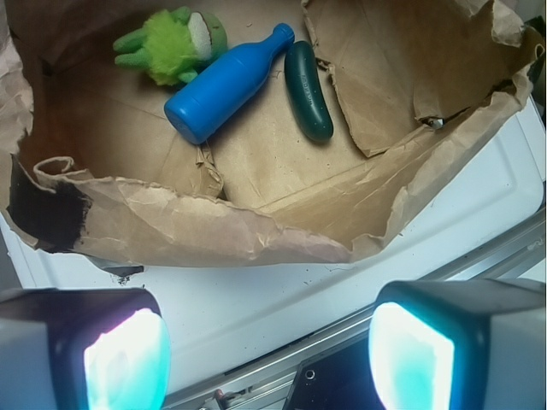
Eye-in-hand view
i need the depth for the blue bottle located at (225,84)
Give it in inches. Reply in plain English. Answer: The blue bottle located at (225,84) is at a depth of 6.9 inches.
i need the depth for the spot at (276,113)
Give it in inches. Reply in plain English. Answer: The spot at (276,113) is at a depth of 8.2 inches.
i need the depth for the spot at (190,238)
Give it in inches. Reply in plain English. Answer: The spot at (190,238) is at a depth of 3.3 inches.
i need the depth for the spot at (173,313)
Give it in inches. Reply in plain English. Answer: The spot at (173,313) is at a depth of 7.8 inches.
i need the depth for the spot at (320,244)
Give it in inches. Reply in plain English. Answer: The spot at (320,244) is at a depth of 2.9 inches.
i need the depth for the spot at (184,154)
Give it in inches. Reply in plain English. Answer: The spot at (184,154) is at a depth of 7.8 inches.
